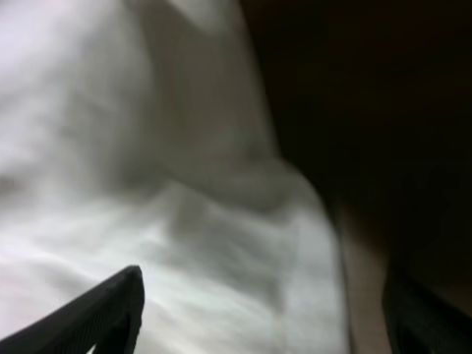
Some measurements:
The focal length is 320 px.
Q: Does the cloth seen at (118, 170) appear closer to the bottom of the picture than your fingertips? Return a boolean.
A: False
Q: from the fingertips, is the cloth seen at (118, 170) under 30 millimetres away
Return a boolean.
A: False
